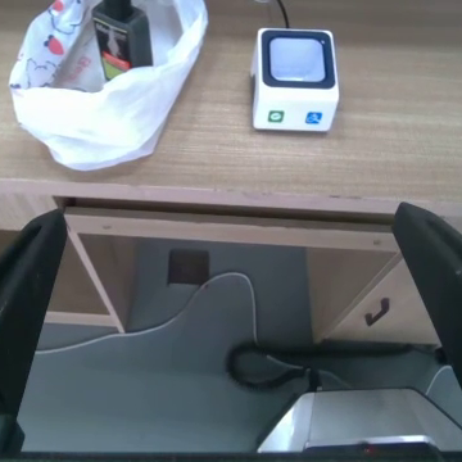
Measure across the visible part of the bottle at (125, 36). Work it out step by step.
True size ≈ 6.4 cm
Endpoints: (98, 42), (149, 32)
Size in the image = sqrt((149 - 98)^2 + (42 - 32)^2) = 52 px
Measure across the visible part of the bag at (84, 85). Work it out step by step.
True size ≈ 19.1 cm
Endpoints: (10, 85), (181, 85)
Size in the image = 181 - 10 = 171 px
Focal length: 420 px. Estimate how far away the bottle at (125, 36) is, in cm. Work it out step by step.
Distance = focal length * true size / size in the image = 420 * 6.4 / 52 = 51.7 cm
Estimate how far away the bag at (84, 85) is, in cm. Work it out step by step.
Distance = focal length * true size / size in the image = 420 * 19.1 / 171 = 46.9 cm
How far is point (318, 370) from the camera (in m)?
1.09
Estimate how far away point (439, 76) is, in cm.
58.2
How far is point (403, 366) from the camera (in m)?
1.10
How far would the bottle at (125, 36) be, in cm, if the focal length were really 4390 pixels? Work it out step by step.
Distance = focal length * true size / size in the image = 4390 * 6.4 / 52 = 540.3 cm
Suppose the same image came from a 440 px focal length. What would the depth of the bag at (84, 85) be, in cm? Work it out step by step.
Distance = focal length * true size / size in the image = 440 * 19.1 / 171 = 49.1 cm
